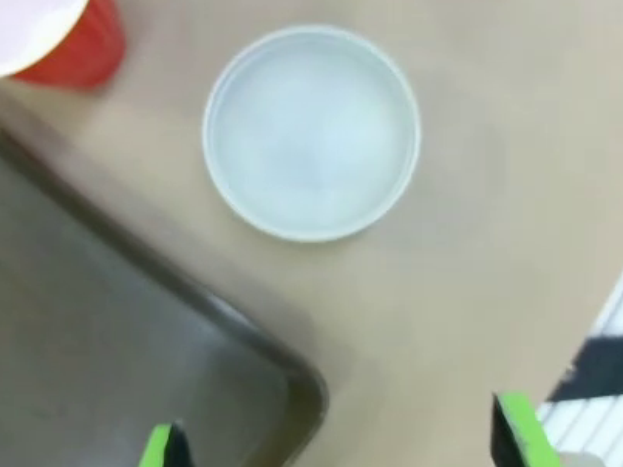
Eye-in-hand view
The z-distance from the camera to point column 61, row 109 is 30.9 centimeters.
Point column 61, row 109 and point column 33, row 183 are 4.8 centimeters apart.
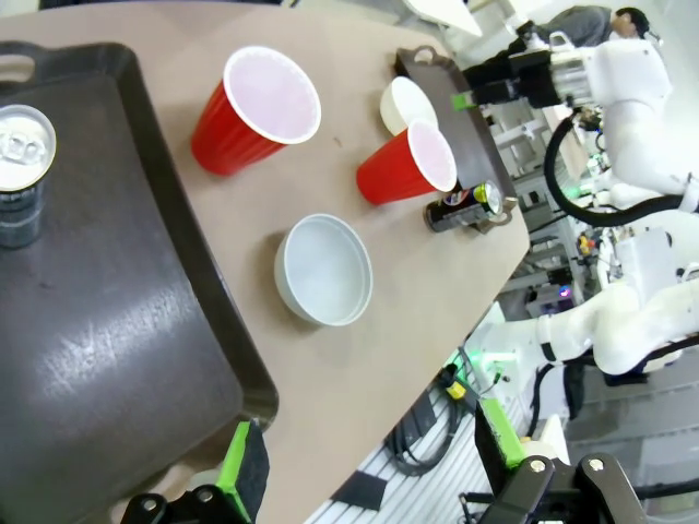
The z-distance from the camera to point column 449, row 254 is 64.2 centimeters.
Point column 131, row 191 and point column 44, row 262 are 10.3 centimeters apart.
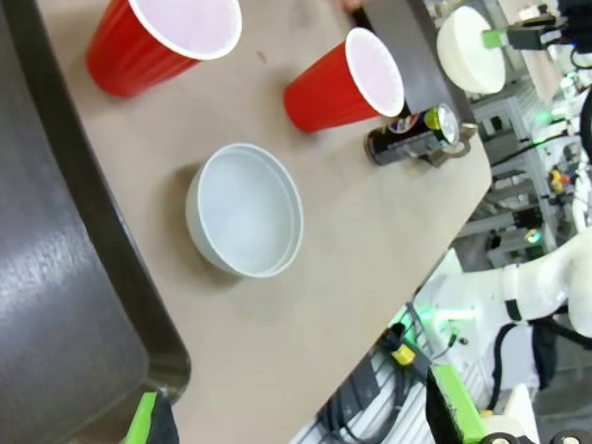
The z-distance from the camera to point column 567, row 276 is 83.3 centimeters.
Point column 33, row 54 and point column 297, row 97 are 28.6 centimeters apart.
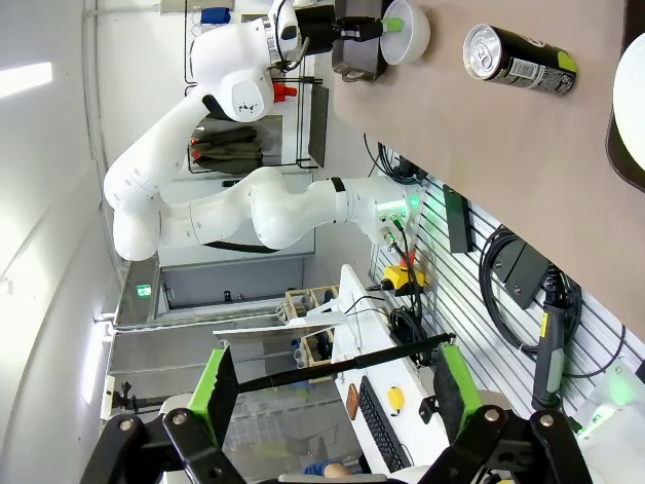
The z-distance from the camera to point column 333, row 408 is 323.8 centimeters.
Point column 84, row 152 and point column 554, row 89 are 412.3 centimeters apart.
